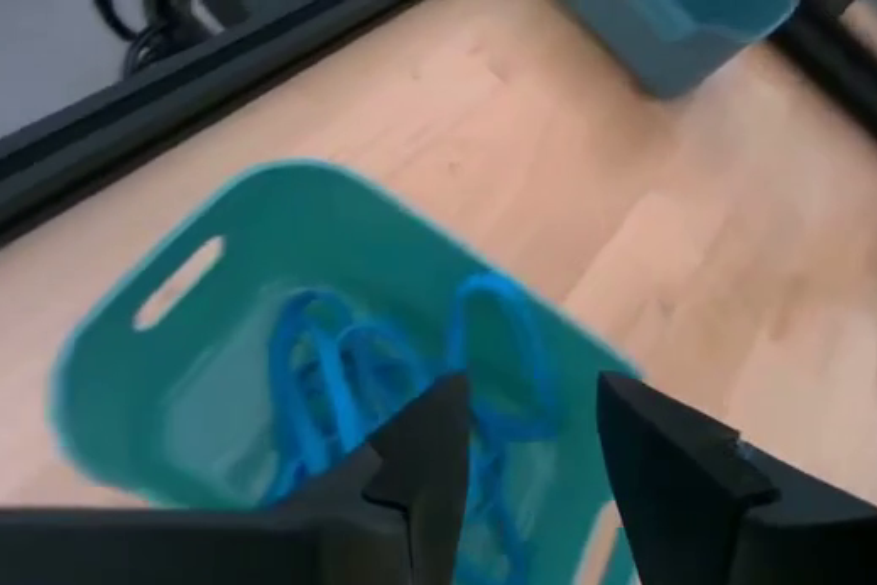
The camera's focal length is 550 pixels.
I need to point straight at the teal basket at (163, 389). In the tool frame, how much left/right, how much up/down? Left: 11.0 cm; down: 2.6 cm
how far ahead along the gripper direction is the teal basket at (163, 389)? 5.4 cm
